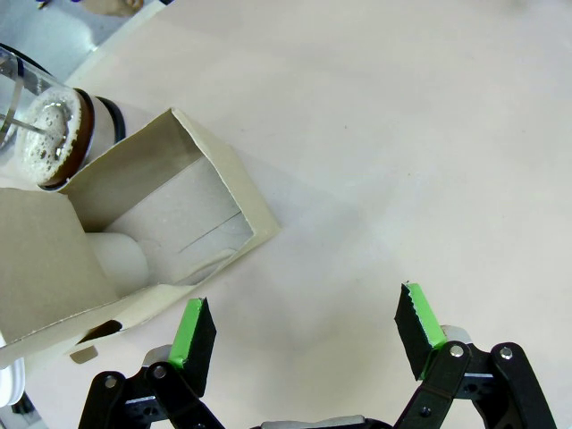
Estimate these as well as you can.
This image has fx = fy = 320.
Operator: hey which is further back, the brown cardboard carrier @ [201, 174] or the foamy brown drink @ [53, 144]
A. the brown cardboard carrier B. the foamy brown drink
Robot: A.
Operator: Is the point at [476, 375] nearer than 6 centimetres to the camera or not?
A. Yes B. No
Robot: B.
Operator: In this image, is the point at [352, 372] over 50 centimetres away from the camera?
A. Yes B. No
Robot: B.
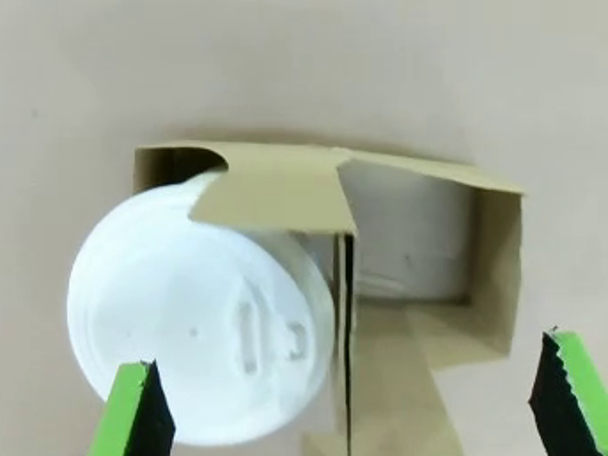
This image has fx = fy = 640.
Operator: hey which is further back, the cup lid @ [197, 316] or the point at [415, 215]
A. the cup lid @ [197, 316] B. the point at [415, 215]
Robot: B.
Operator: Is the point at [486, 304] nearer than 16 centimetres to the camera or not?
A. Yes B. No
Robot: B.
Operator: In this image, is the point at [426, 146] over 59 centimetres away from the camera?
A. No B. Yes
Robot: A.
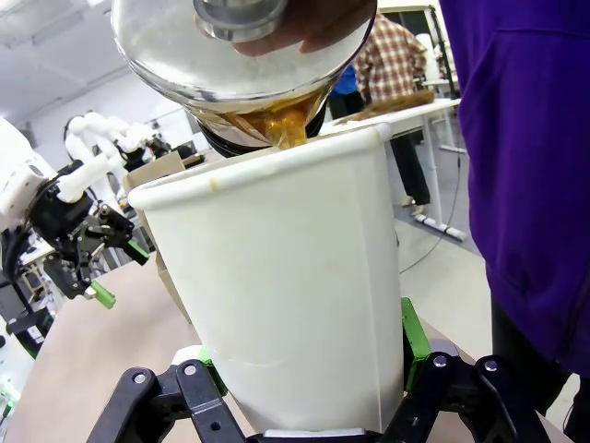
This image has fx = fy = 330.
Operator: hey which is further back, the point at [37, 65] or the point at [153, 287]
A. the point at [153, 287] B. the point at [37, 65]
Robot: B.
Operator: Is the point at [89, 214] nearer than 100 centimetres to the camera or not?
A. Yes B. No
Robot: A.
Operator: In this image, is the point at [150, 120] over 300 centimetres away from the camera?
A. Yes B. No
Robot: A.
